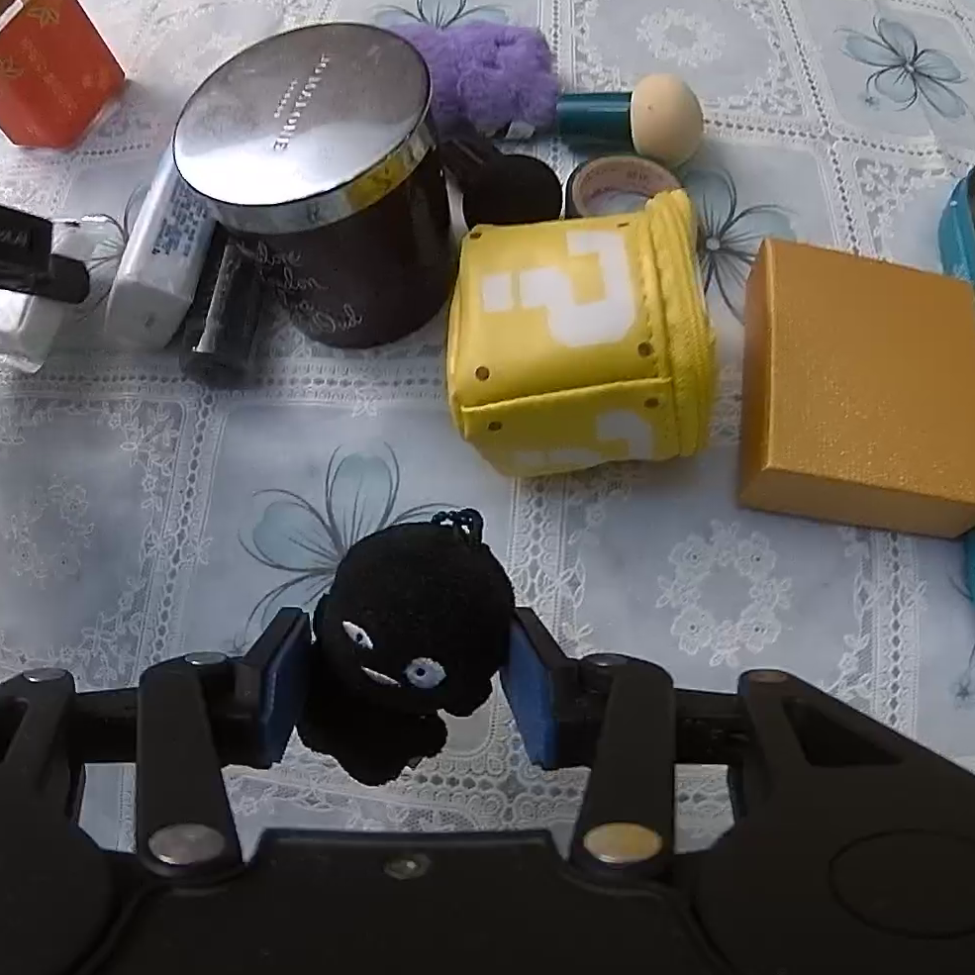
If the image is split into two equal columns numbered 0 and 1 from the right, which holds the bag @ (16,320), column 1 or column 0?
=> column 1
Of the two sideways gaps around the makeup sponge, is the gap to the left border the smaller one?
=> no
